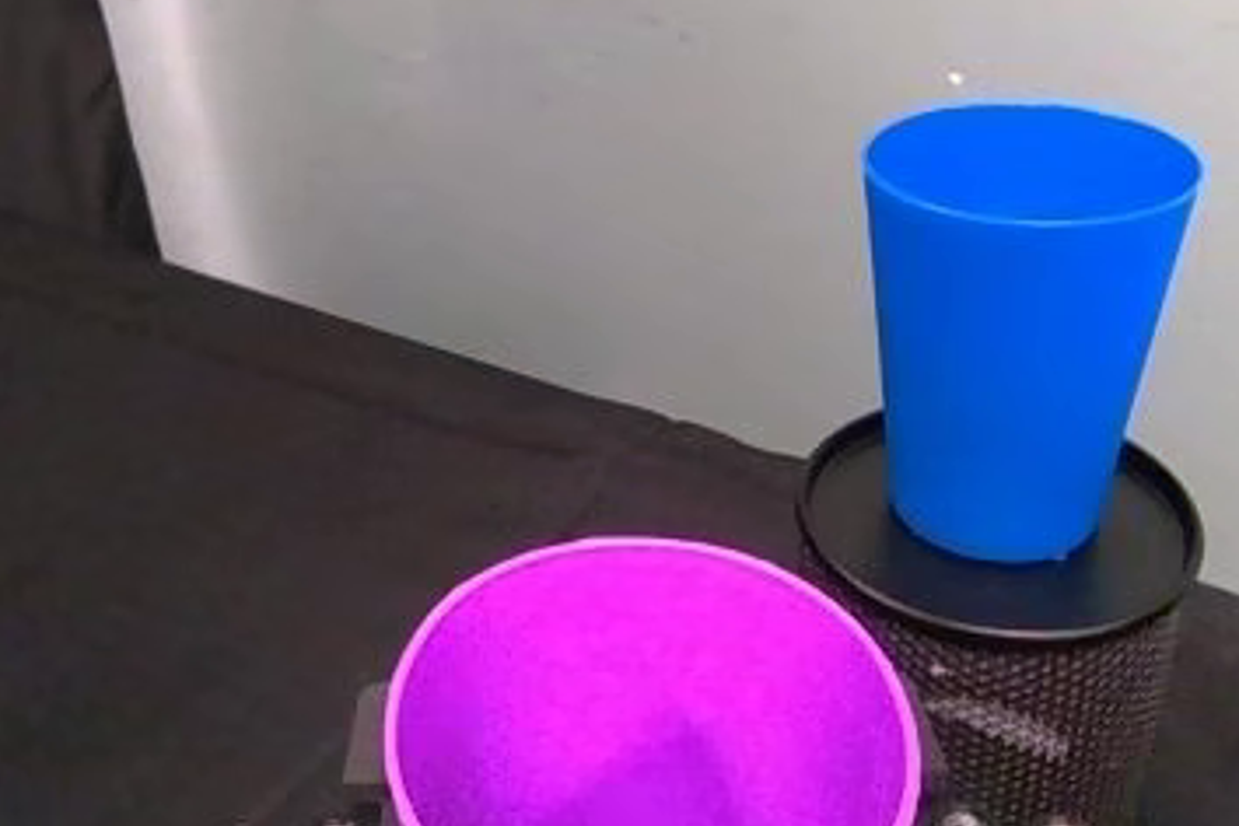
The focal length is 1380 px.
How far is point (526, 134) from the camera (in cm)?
87.6
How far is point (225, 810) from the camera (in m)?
0.363
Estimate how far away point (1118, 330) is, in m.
0.254
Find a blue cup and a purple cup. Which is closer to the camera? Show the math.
Blue cup: at (1023, 225), depth: about 24.0 cm
Purple cup: at (652, 750), depth: about 16.7 cm
Comparison: 16.7 < 24.0
Closer to the camera: purple cup
